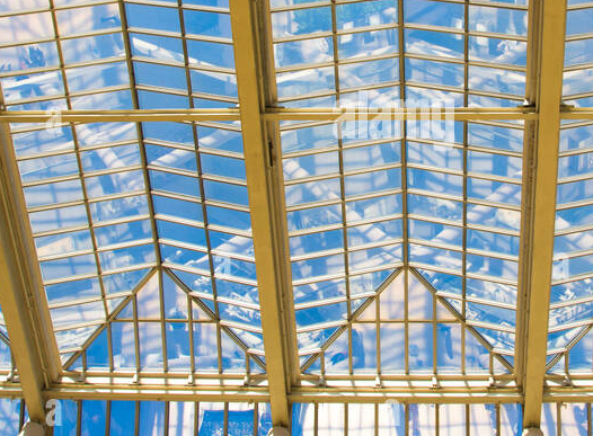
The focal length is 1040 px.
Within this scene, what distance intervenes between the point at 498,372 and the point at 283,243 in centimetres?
687

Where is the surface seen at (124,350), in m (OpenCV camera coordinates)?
(-4.40, 3.42, 27.64)

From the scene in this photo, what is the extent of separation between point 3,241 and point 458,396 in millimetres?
11654

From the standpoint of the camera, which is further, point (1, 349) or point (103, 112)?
point (1, 349)

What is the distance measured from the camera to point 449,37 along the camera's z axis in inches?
860

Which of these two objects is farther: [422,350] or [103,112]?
[422,350]

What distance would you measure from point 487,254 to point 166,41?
9318 mm

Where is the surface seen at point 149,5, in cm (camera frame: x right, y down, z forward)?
(-302, -442, 2176)

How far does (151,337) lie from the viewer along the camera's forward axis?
27529 mm

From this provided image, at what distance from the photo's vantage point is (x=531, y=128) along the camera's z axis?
880 inches

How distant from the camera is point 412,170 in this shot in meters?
24.4

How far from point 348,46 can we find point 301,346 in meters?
8.60

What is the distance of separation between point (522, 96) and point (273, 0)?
18.8ft

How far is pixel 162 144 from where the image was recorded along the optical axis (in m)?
24.0

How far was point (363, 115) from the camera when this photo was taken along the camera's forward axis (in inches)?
888

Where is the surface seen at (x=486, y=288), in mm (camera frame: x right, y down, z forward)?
(4811, 1799, 26125)

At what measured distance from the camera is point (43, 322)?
26.8 meters

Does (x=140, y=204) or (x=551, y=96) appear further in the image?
(x=140, y=204)

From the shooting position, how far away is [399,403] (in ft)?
90.9

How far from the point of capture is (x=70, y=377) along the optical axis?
27.7m

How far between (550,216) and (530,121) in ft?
7.27
